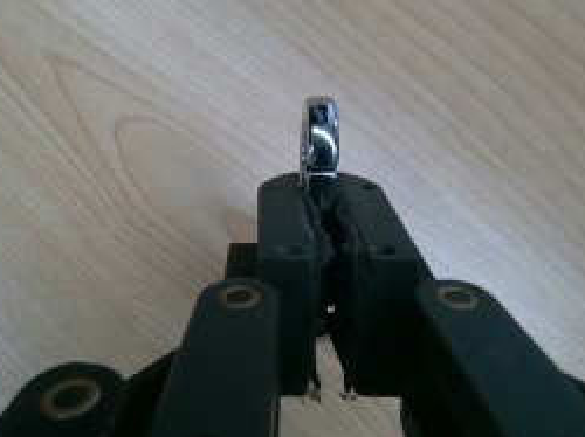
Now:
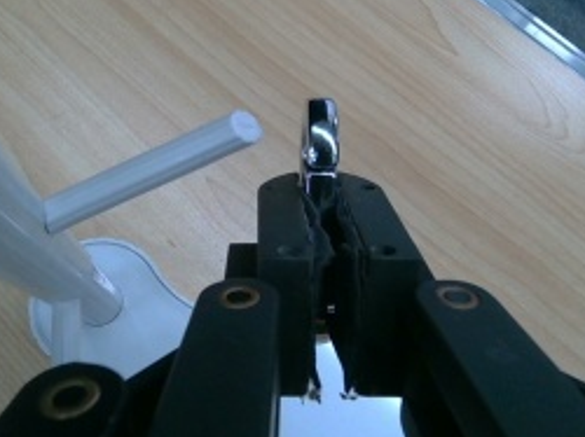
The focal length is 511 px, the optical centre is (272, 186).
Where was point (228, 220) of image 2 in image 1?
out of view
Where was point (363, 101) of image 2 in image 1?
out of view
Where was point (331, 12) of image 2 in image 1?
out of view
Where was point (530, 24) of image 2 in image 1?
out of view
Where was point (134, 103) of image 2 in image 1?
out of view
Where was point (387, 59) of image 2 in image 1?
out of view
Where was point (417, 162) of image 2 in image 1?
out of view
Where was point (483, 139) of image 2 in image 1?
out of view
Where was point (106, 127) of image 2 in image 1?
out of view
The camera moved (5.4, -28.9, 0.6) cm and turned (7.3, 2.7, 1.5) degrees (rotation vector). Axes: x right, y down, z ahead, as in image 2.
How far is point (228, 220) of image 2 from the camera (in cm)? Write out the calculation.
In image 1: out of view, so can't triangulate
Estimated depth ≈ 26.0 cm
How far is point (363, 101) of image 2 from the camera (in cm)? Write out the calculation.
In image 1: out of view, so can't triangulate
Estimated depth ≈ 29.5 cm
